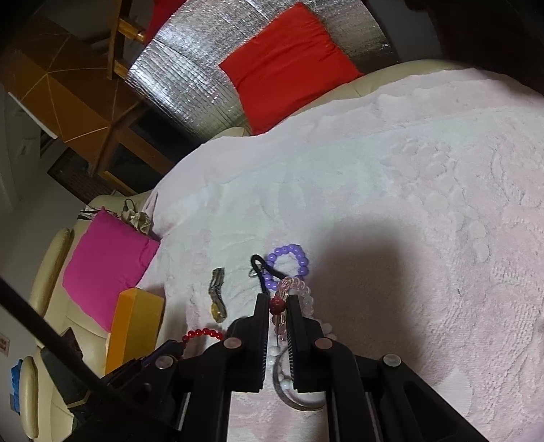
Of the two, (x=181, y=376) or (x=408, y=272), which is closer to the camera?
(x=181, y=376)

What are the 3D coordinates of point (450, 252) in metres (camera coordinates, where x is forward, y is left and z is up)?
(0.131, -0.139, -0.020)

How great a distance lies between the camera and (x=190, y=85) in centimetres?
81.1

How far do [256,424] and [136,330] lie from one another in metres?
0.287

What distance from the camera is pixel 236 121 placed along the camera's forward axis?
963 mm

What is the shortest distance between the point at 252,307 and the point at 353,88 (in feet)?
1.674

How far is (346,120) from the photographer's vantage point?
1.055 feet

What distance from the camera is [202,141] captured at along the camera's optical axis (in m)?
1.066

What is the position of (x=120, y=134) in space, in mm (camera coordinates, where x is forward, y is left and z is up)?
(780, 678, 410)

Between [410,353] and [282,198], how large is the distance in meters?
0.246

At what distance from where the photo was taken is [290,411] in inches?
5.21

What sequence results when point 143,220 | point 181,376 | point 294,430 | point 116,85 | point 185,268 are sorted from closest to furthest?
point 181,376, point 294,430, point 185,268, point 143,220, point 116,85

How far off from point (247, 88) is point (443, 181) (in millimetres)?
713

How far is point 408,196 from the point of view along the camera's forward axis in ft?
0.599

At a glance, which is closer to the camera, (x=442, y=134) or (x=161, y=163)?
(x=442, y=134)

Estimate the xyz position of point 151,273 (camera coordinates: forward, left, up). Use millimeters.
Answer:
(525, 326, -135)

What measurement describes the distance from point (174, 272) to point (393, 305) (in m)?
0.425

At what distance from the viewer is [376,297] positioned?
0.153 metres

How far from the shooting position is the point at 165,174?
3.237 feet

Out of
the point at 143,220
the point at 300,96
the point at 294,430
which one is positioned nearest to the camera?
the point at 294,430

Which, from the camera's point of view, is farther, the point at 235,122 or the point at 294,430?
the point at 235,122

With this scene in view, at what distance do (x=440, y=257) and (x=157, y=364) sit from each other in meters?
0.189

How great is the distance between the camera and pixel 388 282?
0.154 metres
